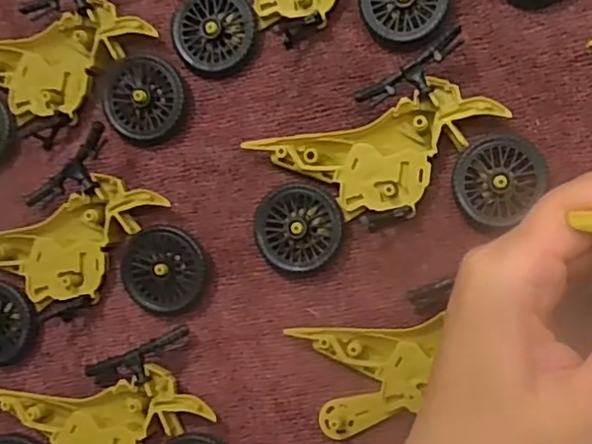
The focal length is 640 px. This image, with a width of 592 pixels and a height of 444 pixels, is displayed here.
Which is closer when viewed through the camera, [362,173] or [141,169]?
[362,173]

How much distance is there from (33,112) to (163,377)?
131 mm

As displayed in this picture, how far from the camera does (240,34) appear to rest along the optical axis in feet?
0.931

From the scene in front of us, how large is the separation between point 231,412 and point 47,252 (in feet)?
0.353

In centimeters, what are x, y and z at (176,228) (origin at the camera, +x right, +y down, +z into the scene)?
(-5.0, 0.4, 28.3)

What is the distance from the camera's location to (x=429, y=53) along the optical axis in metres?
0.252

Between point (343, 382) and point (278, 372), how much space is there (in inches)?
1.14

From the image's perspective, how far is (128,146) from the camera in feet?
0.972

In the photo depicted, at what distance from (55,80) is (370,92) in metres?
0.142

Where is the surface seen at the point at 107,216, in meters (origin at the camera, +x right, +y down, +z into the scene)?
(-0.079, -0.001, 0.288)

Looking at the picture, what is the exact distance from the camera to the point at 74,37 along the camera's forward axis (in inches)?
11.81

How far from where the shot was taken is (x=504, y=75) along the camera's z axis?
258 millimetres

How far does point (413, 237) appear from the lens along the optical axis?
0.862 feet

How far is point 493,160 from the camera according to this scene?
0.247m

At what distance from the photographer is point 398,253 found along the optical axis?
264mm

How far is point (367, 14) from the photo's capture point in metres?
0.270

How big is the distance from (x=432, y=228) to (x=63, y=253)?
0.161 metres

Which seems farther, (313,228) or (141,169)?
(141,169)

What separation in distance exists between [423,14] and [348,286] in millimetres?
117

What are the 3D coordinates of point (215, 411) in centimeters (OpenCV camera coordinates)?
(-3.3, 8.0, 26.9)
